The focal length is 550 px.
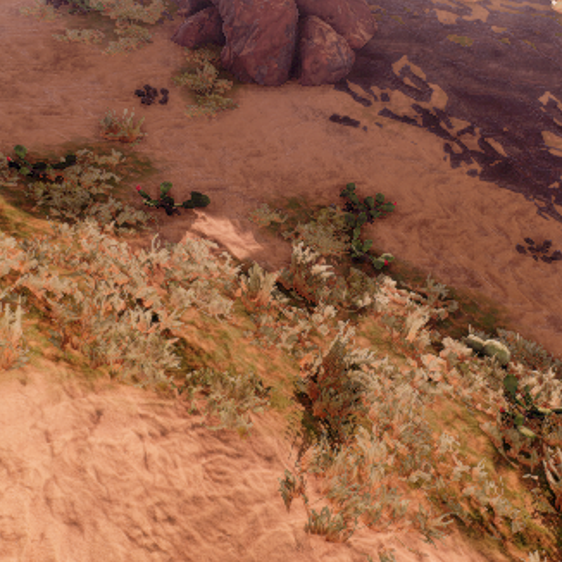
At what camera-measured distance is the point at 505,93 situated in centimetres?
1056

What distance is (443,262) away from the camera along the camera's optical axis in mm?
7371

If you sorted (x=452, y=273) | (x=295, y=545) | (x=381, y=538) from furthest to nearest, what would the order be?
(x=452, y=273)
(x=381, y=538)
(x=295, y=545)

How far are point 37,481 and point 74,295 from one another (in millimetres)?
1654

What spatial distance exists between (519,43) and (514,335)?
26.7ft

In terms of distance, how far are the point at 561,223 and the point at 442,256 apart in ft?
9.20

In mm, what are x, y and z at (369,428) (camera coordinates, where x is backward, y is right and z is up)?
(-4608, 719, -1132)

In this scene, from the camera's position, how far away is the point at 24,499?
2.92 meters

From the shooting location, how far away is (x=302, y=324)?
534 centimetres

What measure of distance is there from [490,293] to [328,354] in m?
3.20

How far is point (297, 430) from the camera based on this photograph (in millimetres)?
4297

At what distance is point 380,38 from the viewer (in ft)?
38.3

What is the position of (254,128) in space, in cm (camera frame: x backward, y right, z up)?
(-924, -45, 266)

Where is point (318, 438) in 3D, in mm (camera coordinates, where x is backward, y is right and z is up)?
(-4304, 286, -1123)

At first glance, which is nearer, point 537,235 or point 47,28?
point 537,235

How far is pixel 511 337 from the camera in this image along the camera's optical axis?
636 centimetres

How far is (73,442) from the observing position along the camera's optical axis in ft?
11.1

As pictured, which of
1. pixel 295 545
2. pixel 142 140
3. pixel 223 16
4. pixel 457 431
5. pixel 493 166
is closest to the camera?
pixel 295 545

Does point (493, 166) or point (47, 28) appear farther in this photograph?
point (47, 28)

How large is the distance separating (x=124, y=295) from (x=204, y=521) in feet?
7.03

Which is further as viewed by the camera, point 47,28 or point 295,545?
point 47,28

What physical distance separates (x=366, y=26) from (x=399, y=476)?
10323mm

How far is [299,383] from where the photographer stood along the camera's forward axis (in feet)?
15.2
